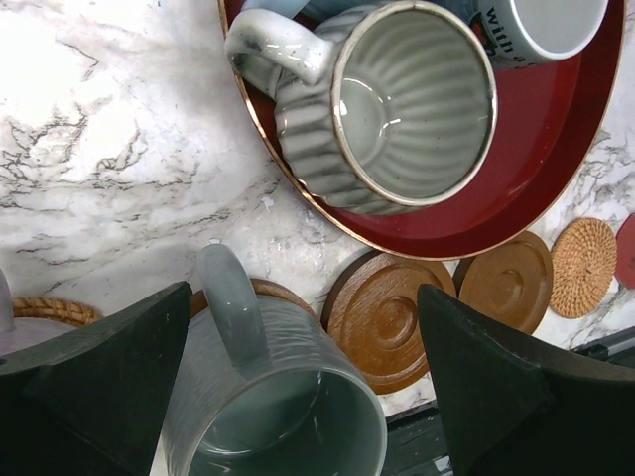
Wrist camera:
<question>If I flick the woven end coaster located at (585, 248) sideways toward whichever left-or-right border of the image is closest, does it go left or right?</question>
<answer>right</answer>
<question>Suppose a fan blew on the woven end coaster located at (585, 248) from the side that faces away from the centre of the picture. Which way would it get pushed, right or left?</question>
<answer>left</answer>
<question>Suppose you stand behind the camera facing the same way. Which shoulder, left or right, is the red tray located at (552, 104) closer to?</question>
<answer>right</answer>
